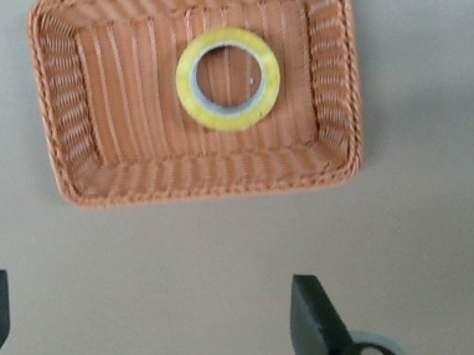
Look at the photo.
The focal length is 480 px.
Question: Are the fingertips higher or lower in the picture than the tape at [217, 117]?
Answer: Lower.

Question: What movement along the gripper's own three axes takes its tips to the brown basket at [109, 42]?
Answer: 3.0 inches to the left / 4.6 inches up / 16.8 inches forward.

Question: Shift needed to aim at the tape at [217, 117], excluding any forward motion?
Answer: 2.0 inches to the right / 1.3 inches up.

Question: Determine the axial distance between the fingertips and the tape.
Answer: 14.9 inches.

